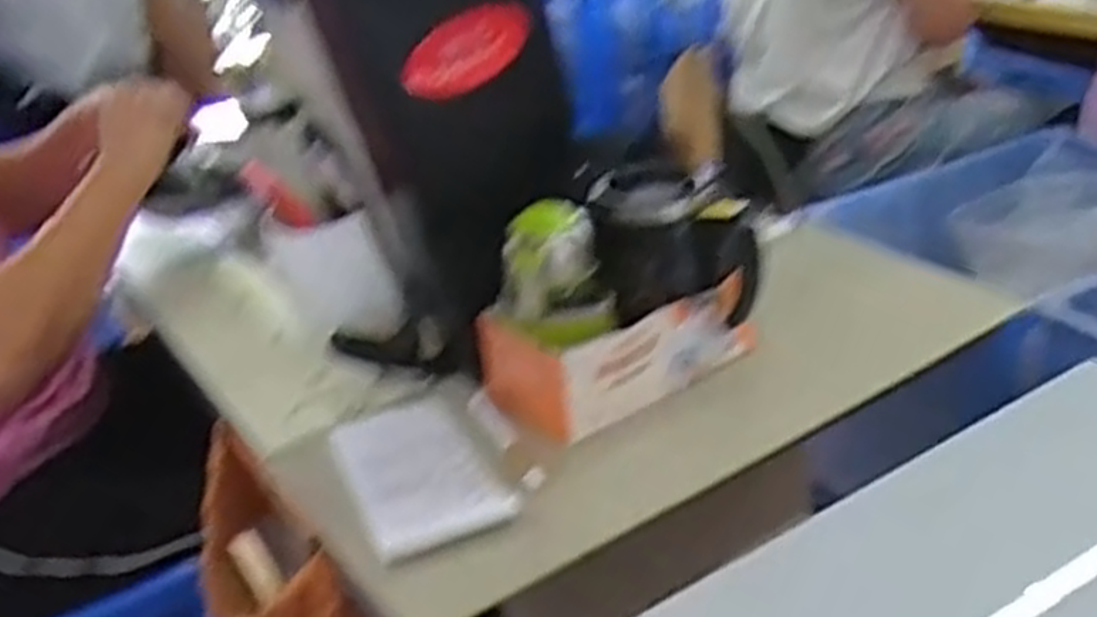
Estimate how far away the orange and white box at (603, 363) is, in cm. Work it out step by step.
Edges: (482, 386), (754, 342)
True span ≈ 20.7 cm
Apparent span = √((754 − 482)² + (386 − 342)²) = 276 px
Focal length ≈ 1060 px
Depth = focal length × true span / apparent span = 1060 × 20.7 / 276 = 79.5 cm
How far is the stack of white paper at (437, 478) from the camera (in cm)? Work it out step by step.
Edges: (368, 541), (511, 485)
True span ≈ 10.4 cm
Apparent span = √((511 − 368)² + (541 − 485)²) = 154 px
Depth = focal length × true span / apparent span = 1060 × 10.4 / 154 = 71.6 cm
